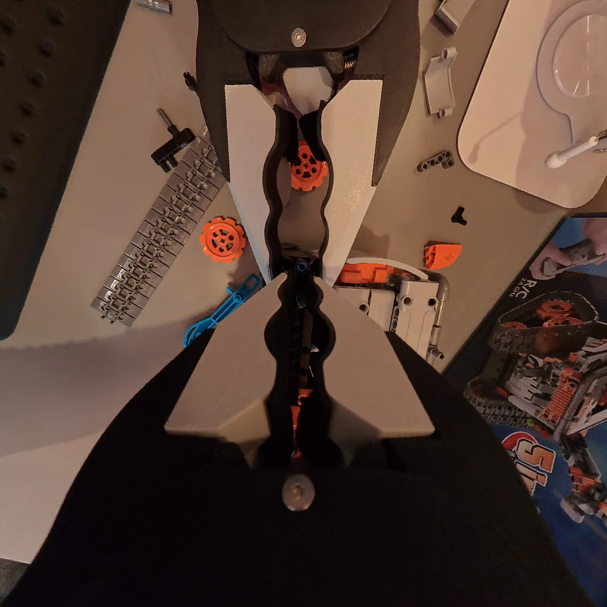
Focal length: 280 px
spatial distance the grey track strip at (157, 236) to the kit box at (560, 364) (mm) ... 360
distance from the surface at (310, 211) to the thin black perforated beam at (298, 329) (mm) ... 146
dist the surface at (211, 396) to the orange wedge at (442, 255) (mm) ... 269
nearer the camera, the grey track strip at (157, 236) or the thin black perforated beam at (298, 329) ... thin black perforated beam
the surface at (434, 334) depth (mm) ... 177
